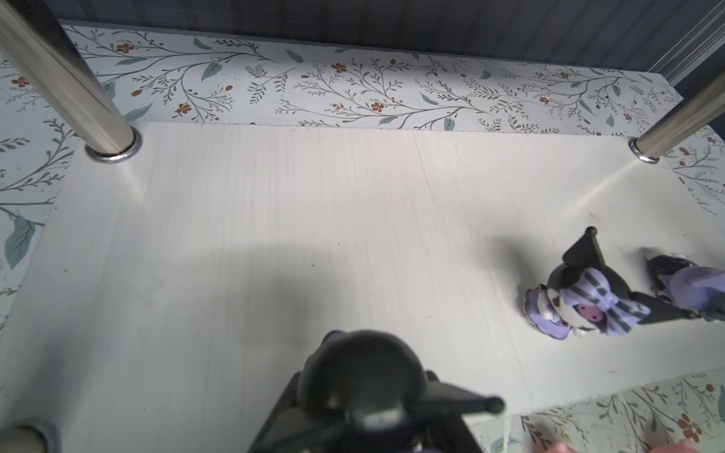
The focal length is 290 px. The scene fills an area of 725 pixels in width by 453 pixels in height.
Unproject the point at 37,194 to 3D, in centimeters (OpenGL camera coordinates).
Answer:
(-25.6, 2.4, -23.0)

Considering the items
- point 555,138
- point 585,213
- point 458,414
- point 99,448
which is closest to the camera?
point 458,414

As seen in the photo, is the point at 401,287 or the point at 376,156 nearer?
the point at 401,287

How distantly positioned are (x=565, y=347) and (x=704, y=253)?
0.176 meters

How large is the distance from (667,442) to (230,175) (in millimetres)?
381

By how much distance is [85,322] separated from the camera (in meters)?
0.142

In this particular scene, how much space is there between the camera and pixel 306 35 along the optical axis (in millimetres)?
410

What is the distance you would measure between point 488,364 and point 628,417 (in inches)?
6.72

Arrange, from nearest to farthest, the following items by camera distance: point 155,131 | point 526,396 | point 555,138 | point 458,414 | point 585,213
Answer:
point 458,414
point 526,396
point 155,131
point 585,213
point 555,138

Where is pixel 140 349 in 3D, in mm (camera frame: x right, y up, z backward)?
(-107, -55, -142)

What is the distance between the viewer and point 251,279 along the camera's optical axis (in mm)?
166

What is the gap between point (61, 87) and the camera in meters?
0.147

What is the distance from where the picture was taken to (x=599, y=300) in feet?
0.450

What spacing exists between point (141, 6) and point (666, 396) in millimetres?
662

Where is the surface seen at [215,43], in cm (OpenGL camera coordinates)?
(-17.7, 20.6, -34.9)

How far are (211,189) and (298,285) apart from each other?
8.3 cm

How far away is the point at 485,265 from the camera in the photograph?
19.8 centimetres

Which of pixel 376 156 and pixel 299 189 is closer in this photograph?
pixel 299 189

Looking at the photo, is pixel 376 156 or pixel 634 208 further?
pixel 634 208

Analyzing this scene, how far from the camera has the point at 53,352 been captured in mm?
135

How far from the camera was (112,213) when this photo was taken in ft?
0.556

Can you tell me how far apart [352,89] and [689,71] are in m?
0.643

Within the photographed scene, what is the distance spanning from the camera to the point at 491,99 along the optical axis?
39.9 cm
